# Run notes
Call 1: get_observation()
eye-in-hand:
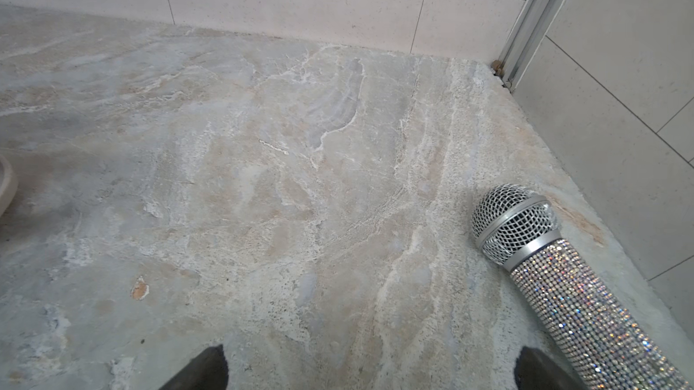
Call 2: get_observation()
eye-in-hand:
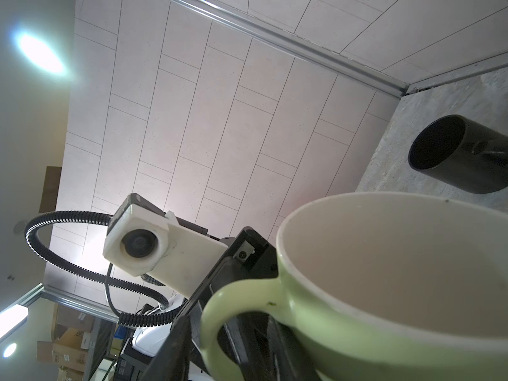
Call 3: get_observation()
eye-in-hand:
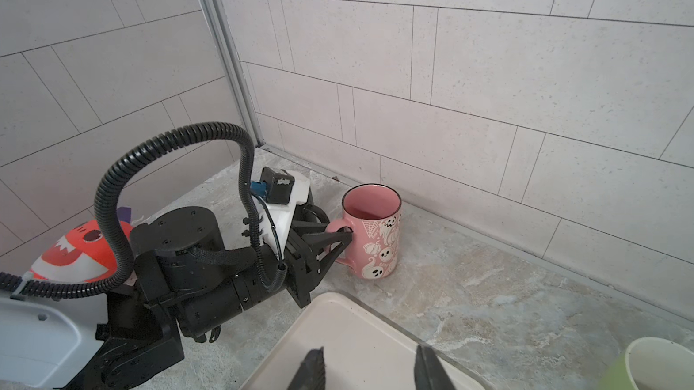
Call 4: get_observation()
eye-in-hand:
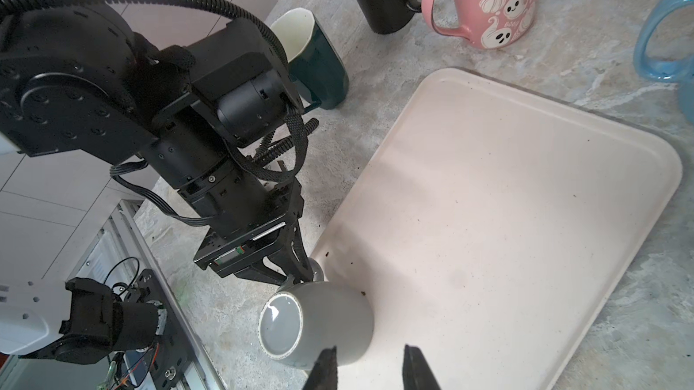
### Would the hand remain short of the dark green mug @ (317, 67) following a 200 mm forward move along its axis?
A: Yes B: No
A

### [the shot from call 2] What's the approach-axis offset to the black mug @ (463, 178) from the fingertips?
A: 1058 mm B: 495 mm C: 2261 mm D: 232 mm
D

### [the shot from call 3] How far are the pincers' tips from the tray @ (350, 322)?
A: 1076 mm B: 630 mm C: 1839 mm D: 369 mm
D

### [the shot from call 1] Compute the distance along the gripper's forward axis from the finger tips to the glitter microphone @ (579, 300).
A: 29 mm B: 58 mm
B

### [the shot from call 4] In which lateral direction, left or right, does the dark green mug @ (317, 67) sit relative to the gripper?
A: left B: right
A

